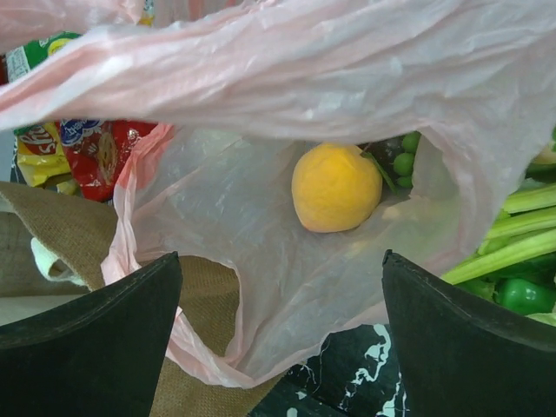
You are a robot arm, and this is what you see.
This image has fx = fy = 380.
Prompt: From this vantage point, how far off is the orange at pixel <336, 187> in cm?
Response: 30.0

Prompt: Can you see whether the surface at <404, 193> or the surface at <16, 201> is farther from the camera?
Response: surface at <404, 193>

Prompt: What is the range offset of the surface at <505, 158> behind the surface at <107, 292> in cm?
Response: 6.1

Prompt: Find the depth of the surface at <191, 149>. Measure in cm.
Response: 29.6

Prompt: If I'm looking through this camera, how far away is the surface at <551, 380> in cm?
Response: 5.3

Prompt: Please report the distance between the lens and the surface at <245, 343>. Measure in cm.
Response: 24.6

